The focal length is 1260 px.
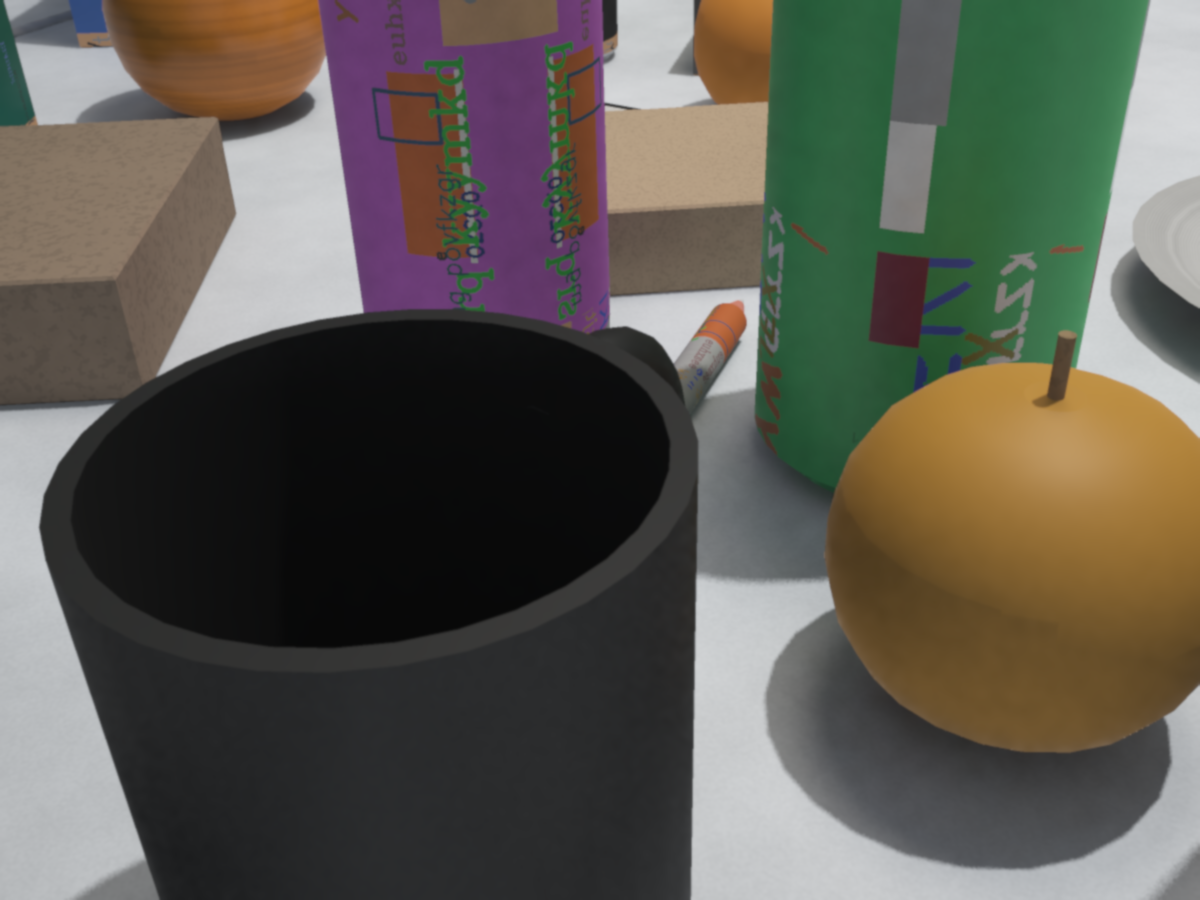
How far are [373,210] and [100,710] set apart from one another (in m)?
0.162

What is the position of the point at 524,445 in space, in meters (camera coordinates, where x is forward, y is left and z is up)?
(0.168, 0.010, 0.001)

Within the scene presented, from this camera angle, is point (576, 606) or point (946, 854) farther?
point (946, 854)

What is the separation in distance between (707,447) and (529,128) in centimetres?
8.0

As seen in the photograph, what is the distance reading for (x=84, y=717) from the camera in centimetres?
21.5

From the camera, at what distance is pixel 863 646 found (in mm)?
193

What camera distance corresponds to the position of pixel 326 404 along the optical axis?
0.540 ft

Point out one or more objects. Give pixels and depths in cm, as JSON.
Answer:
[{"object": "mug", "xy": [384, 543], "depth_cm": 17.9}]

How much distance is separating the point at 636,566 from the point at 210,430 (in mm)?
66

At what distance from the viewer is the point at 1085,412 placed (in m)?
0.180

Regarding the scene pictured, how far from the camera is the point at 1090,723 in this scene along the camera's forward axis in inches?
7.01

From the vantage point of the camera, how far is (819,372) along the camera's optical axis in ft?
0.806

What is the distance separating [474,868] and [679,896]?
4.3cm

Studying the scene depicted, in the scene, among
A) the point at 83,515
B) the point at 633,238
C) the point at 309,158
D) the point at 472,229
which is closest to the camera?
the point at 83,515

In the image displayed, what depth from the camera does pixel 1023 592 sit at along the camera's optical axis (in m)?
0.170

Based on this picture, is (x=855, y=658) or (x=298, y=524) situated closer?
(x=298, y=524)

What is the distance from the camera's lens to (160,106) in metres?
0.506

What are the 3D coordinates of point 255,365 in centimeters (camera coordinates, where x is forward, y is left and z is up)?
(15.7, 4.3, 1.1)
